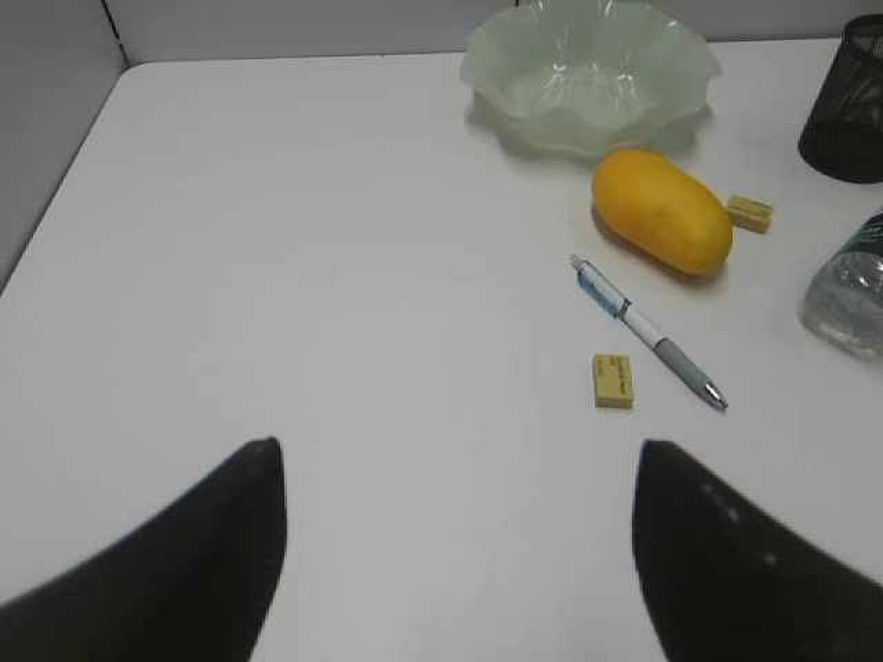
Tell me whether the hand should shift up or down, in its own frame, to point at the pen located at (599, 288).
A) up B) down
B
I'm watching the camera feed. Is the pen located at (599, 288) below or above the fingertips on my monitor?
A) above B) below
A
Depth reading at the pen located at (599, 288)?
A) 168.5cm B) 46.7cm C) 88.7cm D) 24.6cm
B
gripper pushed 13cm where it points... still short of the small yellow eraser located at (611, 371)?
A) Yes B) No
A
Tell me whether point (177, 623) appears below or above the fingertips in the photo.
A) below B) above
A
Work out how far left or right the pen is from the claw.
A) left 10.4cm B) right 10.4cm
B
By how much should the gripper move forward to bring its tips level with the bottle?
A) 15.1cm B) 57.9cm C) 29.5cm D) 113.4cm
C
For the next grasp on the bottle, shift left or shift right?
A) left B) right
B
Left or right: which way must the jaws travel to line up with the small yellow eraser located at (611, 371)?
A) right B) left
A
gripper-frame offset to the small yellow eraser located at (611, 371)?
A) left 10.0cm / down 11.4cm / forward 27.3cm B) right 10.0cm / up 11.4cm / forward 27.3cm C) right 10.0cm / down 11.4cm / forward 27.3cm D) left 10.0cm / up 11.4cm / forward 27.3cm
C
